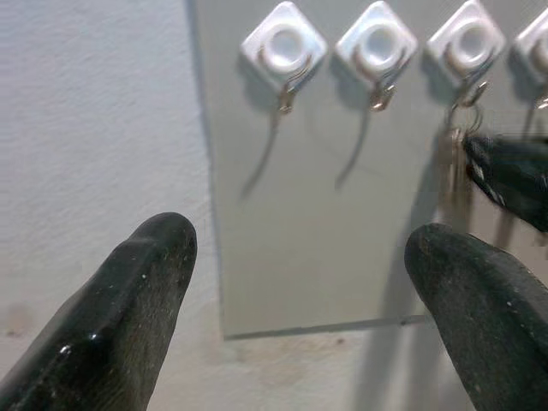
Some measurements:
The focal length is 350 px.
**Question:** The spot at pixel 314,38 is how far from the camera? Measure in inches.
**Answer:** 8.4in

**Question:** What distance separates the spot at pixel 419,386 from the spot at pixel 448,219? Measure in inches.
**Answer:** 6.2in

**Question:** Estimate the distance that separates the spot at pixel 61,60 and the spot at pixel 419,116. Measure in inches.
**Answer:** 9.2in

**Question:** How far is the spot at pixel 274,76 to the spot at pixel 314,38? Measure in inches.
**Answer:** 1.3in

